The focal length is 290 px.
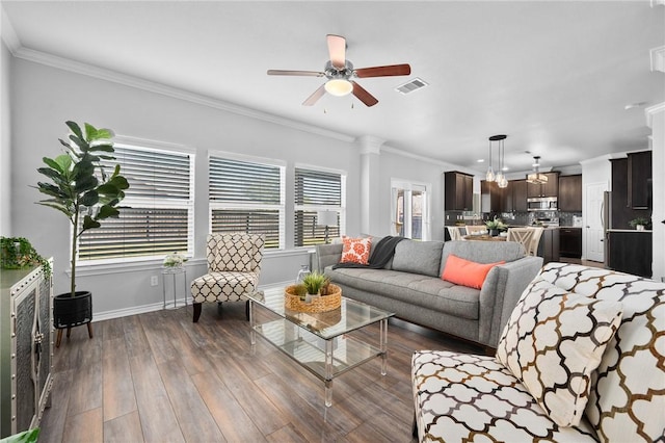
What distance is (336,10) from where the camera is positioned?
7.31 ft

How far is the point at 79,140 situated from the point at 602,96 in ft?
19.3

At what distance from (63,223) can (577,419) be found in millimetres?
4195

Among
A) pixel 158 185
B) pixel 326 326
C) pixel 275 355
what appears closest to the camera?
pixel 326 326

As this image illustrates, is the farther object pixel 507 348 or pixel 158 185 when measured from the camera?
pixel 158 185

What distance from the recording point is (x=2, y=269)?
1.39m

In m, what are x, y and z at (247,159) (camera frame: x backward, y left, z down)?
(-4.25, 1.25, -0.91)

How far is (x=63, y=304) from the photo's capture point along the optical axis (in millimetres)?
2551

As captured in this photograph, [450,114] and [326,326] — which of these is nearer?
[326,326]

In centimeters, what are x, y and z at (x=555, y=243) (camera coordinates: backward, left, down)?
(-734, -569, 57)

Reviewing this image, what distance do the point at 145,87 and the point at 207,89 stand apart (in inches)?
26.6

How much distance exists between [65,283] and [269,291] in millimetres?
2209

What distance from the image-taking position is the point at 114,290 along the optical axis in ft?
10.7

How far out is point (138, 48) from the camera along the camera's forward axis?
8.93 feet

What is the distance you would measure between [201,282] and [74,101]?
7.66ft

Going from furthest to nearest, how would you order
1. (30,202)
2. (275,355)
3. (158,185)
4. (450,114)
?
(450,114)
(158,185)
(30,202)
(275,355)

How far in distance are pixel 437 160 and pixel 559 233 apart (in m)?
3.95

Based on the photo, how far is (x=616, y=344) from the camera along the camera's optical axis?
0.95 meters

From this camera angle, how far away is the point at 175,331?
2875mm

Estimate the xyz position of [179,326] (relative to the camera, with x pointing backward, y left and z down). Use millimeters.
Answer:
(-3004, 1602, 1091)

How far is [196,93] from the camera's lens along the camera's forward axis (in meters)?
3.69

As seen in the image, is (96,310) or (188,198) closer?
(96,310)

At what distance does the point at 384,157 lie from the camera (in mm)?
6352
